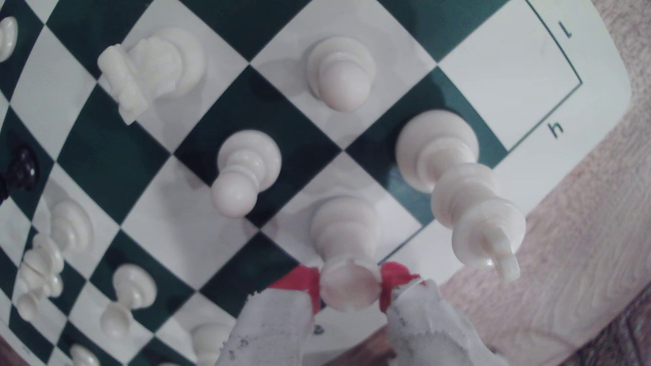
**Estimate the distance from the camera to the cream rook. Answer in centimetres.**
~11.2cm

